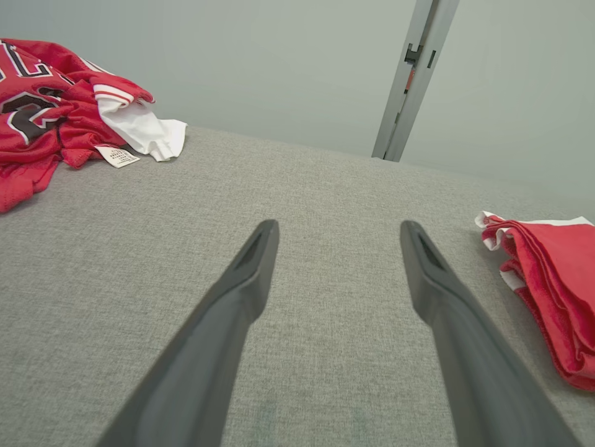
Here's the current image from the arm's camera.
<question>If you stretched a string from point [317, 66] straight to point [338, 243], how long would it be? Use a full sentence.</question>
<answer>Measured in 3D, the distance from point [317, 66] to point [338, 243] is 0.498 metres.</answer>
<question>depth of point [383, 357]
Use a full sentence.</question>
<answer>The z-distance from the camera to point [383, 357] is 0.186 metres.</answer>
<question>Which one is farther, camera-wise: point [23, 251] or the crumpled red jersey at [26, 117]? Use a full sentence.</question>
<answer>Seen from the camera, of point [23, 251] and the crumpled red jersey at [26, 117] the further one is the crumpled red jersey at [26, 117].</answer>
